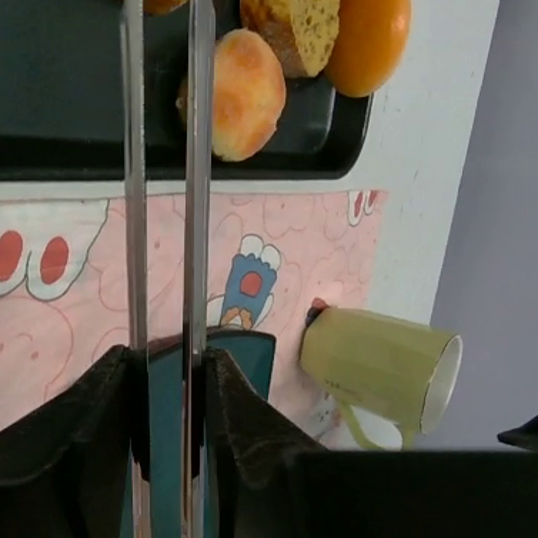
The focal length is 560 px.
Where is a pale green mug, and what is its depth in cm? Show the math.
Location: (378, 366)
Opposite edges: (300, 363), (448, 400)
Size in the image = √((448 − 300)² + (400 − 363)²) = 153 px
Actual size ≈ 11.9 cm
Depth = focal length × actual size / size in the image = 560 × 11.9 / 153 = 43.6 cm
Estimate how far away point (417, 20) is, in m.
0.491
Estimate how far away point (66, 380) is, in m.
0.285
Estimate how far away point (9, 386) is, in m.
0.258
